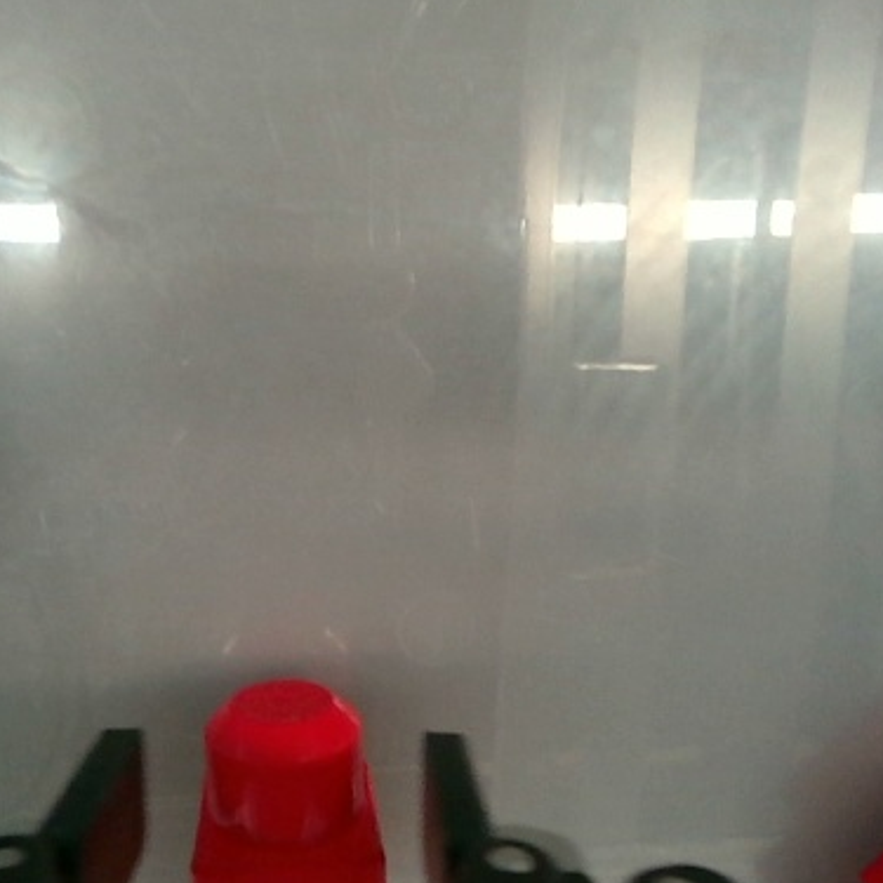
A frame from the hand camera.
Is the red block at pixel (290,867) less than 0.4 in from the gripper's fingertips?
no

